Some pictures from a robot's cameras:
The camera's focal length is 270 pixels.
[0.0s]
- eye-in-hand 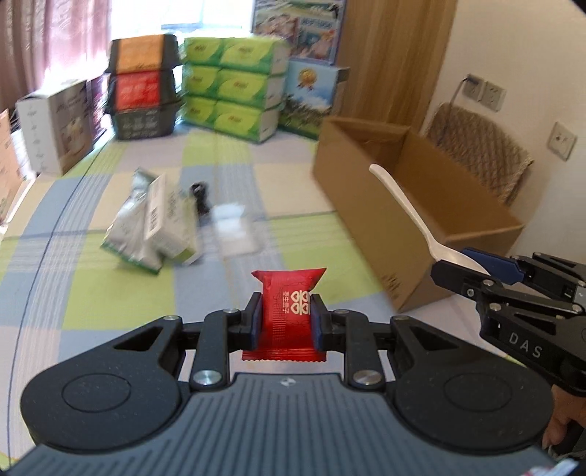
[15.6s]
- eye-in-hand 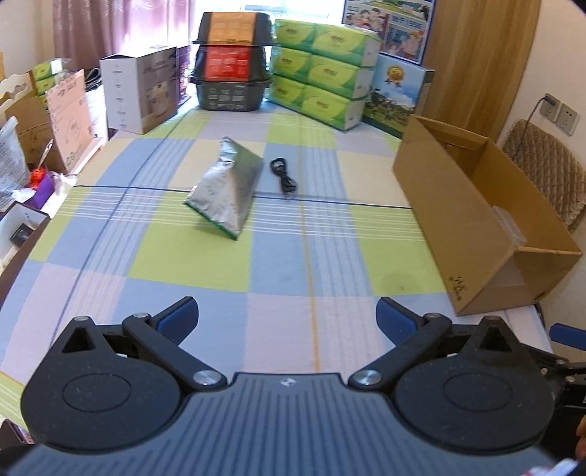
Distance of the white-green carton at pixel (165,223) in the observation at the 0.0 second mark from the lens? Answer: 0.300 metres
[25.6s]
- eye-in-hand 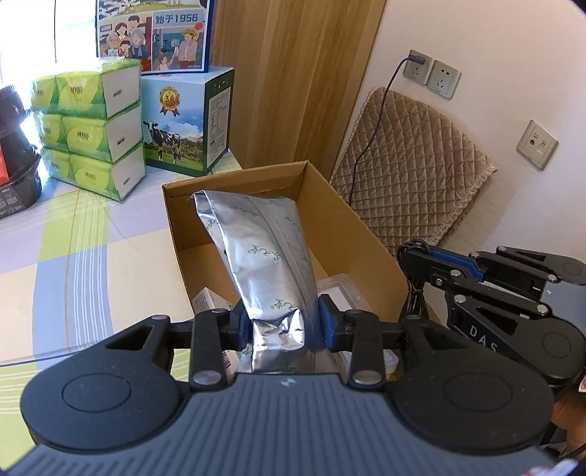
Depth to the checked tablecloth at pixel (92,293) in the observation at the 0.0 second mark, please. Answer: 0.269 metres
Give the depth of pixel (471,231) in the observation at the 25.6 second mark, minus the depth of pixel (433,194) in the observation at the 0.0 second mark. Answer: 0.123 metres
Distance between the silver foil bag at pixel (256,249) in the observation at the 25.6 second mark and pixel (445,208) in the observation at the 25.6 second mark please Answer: 0.616 metres
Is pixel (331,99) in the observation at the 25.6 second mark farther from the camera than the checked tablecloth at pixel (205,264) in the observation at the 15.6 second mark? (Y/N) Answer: Y
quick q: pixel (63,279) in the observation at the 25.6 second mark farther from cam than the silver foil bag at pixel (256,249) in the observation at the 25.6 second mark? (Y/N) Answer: Y
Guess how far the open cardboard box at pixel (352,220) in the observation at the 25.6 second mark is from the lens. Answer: 0.340 metres
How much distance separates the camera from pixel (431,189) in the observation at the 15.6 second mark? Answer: 0.375 metres
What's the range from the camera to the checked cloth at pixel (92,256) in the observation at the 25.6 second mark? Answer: 0.359 metres
